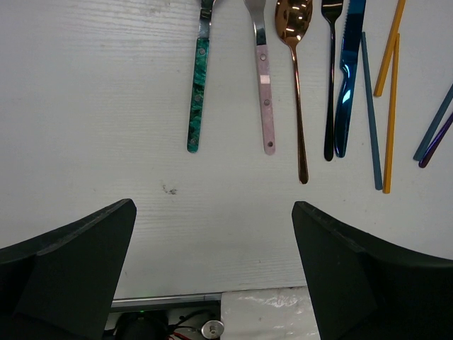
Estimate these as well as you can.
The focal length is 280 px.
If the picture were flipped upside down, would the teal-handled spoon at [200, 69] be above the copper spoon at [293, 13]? yes
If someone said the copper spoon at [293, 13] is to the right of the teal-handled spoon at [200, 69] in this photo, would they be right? yes
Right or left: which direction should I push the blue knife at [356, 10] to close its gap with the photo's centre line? left
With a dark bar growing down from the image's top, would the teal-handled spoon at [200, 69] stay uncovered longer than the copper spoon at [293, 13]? yes
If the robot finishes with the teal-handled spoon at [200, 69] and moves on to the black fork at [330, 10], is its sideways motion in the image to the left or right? right
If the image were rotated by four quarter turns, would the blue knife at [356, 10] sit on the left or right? right
